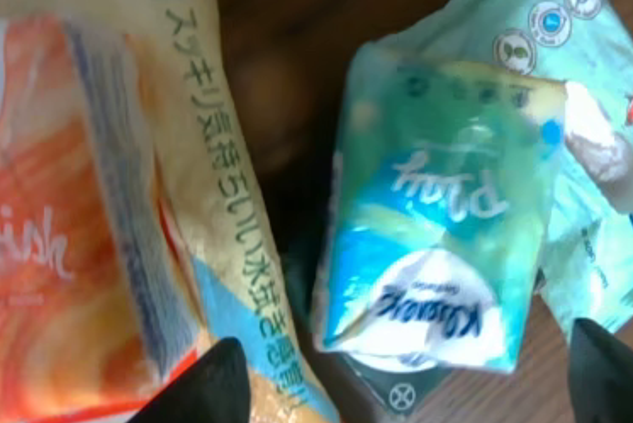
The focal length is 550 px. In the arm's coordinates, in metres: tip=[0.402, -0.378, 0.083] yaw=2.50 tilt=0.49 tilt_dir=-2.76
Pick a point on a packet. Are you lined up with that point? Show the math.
Packet: pixel (452, 126)
Spot straight below the gripper: (347, 315)
Error right in the picture ≈ 0.024 m
Error up in the picture ≈ 0.045 m
Picture right, in the arm's axes = (cos(yaw), sin(yaw)) = (cos(2.50), sin(2.50)) = (-0.801, 0.598)
Picture up, in the arm's axes = (-sin(yaw), cos(yaw)) = (-0.598, -0.801)
Move = error right × picture right + error up × picture up = 0.024 × (-0.801, 0.598) + 0.045 × (-0.598, -0.801) = (-0.046, -0.022) m
Goal = tip + move = (0.402, -0.378) + (-0.046, -0.022) = (0.356, -0.400) m
Distance to move = √((-0.046)² + (-0.022)²) = 0.051 m
Lined up (within 0.02 m)? 0.051 ≥ 0.02, so no
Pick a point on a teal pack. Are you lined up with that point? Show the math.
Teal pack: pixel (526, 21)
Spot straight below the gripper: (347, 315)
Error right in the picture ≈ 0.056 m
Error up in the picture ≈ 0.079 m
Picture right, in the arm's axes = (cos(yaw), sin(yaw)) = (cos(2.50), sin(2.50)) = (-0.801, 0.598)
Picture up, in the arm's axes = (-sin(yaw), cos(yaw)) = (-0.598, -0.801)
Move = error right × picture right + error up × picture up = 0.056 × (-0.801, 0.598) + 0.079 × (-0.598, -0.801) = (-0.092, -0.030) m
Goal = tip + move = (0.402, -0.378) + (-0.092, -0.030) = (0.310, -0.408) m
Distance to move = √((-0.092)² + (-0.030)²) = 0.097 m
Lined up (within 0.02 m)? 0.097 ≥ 0.02, so no
